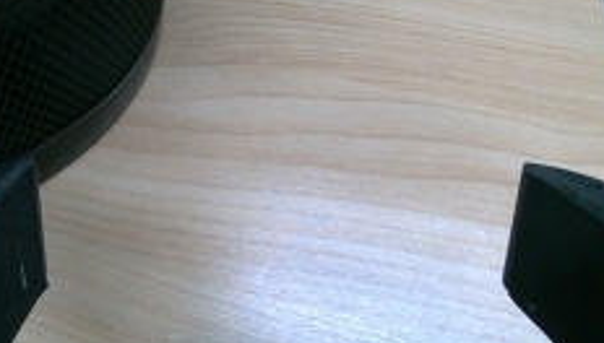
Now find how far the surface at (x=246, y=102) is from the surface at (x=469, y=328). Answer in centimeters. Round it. 9 centimeters
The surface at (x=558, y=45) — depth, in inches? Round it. 9 inches
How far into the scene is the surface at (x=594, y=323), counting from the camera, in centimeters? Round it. 8 centimeters
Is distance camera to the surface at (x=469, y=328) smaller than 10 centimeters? no
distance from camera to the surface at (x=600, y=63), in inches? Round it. 9 inches
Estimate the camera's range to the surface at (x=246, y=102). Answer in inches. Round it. 7 inches
